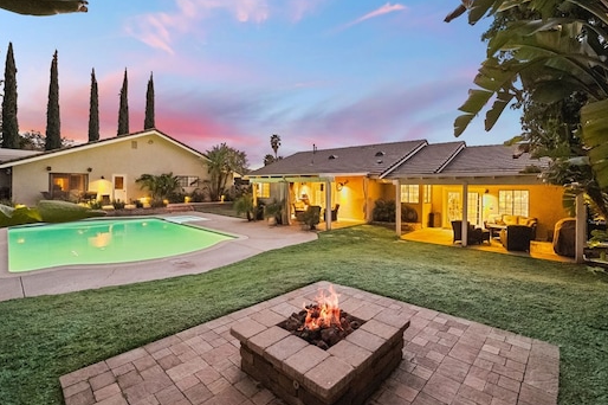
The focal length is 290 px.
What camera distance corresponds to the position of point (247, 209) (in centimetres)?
1848

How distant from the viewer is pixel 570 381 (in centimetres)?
340

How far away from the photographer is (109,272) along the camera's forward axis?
27.2 feet

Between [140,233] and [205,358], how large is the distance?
45.8 ft

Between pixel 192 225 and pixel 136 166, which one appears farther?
pixel 136 166

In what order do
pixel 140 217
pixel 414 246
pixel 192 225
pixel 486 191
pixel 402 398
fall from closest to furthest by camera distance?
pixel 402 398
pixel 414 246
pixel 486 191
pixel 192 225
pixel 140 217

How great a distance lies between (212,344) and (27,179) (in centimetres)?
2355

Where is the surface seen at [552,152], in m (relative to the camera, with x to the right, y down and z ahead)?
(2.84, -0.57, 3.20)

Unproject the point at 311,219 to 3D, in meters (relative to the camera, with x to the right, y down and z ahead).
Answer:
(0.45, 0.91, 15.55)

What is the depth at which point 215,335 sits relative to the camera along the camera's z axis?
15.3 ft

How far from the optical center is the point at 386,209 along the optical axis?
1766cm

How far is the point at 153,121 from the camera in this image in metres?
37.1

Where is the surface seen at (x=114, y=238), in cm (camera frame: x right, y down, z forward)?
(-934, 178, 1474)

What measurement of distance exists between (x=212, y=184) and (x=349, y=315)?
26133mm

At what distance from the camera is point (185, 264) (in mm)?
9135

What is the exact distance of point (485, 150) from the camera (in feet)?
48.1

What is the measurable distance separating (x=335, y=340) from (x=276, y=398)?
918 mm

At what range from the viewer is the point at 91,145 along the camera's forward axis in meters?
21.9

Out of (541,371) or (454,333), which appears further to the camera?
(454,333)

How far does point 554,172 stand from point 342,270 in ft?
16.5

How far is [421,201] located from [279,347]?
15.0 metres

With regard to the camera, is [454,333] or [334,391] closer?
[334,391]

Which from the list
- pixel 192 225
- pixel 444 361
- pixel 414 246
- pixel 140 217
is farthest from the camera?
pixel 140 217
